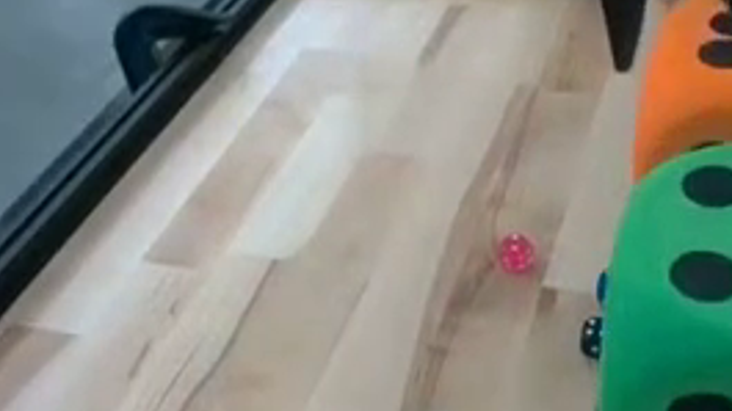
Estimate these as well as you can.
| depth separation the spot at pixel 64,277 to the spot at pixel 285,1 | 21.2 cm |
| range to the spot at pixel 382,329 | 43.1 cm |
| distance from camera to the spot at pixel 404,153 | 54.0 cm |
